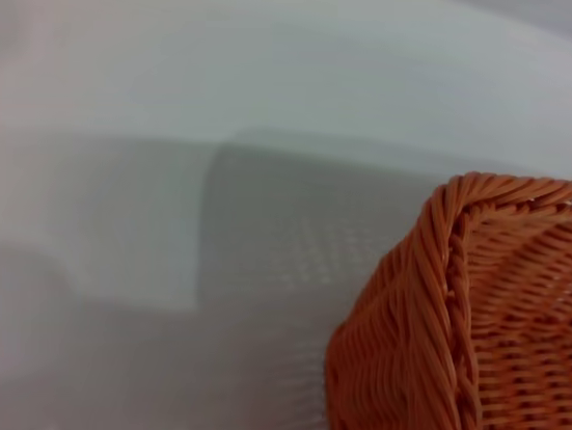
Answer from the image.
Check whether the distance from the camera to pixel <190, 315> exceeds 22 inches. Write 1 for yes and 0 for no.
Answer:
0
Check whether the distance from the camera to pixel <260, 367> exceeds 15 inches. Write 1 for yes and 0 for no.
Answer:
0
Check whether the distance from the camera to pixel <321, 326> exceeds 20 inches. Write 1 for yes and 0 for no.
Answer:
0
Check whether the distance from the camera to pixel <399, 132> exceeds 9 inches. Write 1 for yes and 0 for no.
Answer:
1
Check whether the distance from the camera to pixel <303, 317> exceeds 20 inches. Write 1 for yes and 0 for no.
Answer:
0
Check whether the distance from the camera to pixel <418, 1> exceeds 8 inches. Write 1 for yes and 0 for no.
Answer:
1
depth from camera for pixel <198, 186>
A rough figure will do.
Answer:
10 inches
